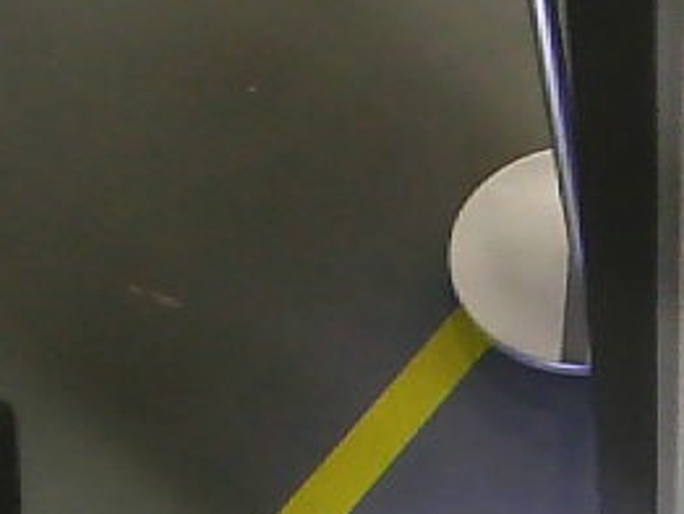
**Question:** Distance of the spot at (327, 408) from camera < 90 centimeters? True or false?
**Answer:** false

